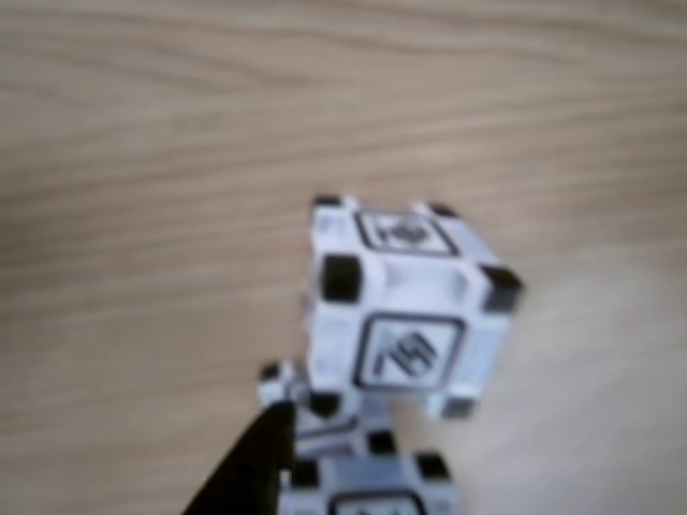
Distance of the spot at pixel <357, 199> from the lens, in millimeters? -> 118 mm
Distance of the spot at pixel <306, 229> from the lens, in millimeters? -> 121 mm
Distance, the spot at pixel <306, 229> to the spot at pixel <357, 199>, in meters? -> 0.027 m
